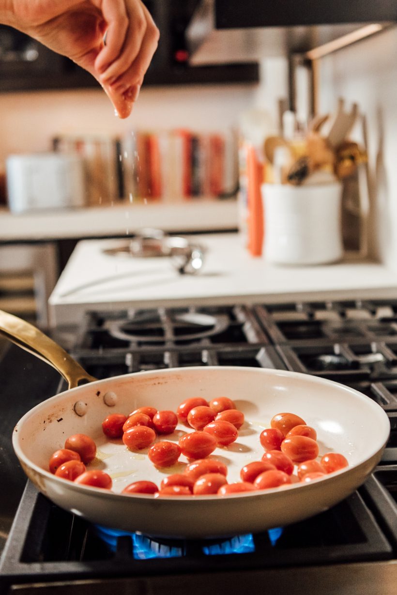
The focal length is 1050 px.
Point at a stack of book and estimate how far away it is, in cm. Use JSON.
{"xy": [156, 165], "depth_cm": 307.7}
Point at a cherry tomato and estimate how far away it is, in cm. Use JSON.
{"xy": [205, 468], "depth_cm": 91.9}
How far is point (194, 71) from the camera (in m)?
2.927
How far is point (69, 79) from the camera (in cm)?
289.4
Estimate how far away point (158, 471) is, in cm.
96.0
